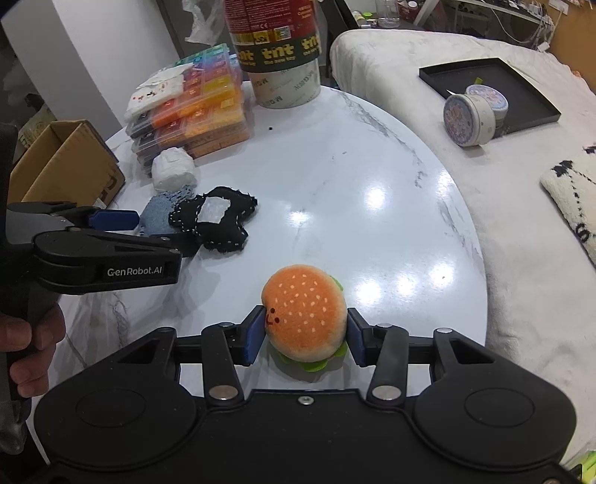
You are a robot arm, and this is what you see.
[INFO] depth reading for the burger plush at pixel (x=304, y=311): 0.124 meters
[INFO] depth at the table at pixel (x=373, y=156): 0.242 meters
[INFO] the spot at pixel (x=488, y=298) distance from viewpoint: 0.413 meters
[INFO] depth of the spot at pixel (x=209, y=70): 0.269 meters
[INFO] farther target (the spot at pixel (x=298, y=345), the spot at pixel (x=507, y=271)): The spot at pixel (x=507, y=271)
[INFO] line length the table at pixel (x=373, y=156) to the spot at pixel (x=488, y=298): 0.363 meters
